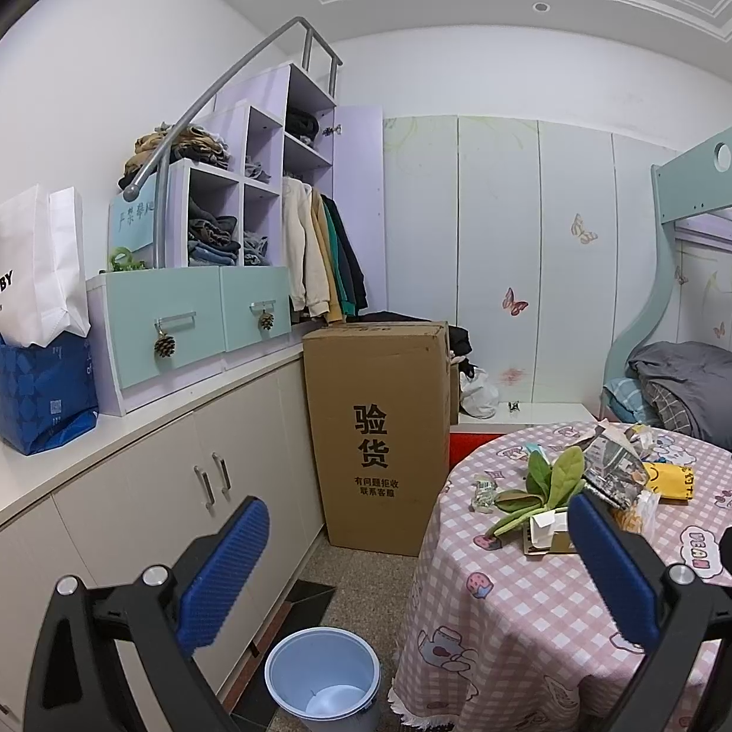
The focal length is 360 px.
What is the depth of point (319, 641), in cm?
67.3
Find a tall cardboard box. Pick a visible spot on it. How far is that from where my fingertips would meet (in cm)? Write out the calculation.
Where the fingertips would meet: pixel (415, 489), depth ≈ 13.1 cm
Tall cardboard box: pixel (376, 382), depth ≈ 110.2 cm
Ahead = object depth − fingertip depth = 110.2 − 13.1 = 97.1 cm
Right of the fingertips ≈ -12.2 cm
Down from the fingertips ≈ -7.2 cm
Distance = √(ahead² + right² + down²) = √(97.1² + (-12.2)² + (-7.2)²) = 98.1 cm
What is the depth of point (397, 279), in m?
1.692
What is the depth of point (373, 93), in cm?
141.0
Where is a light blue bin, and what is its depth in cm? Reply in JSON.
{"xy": [323, 673], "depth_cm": 69.0}
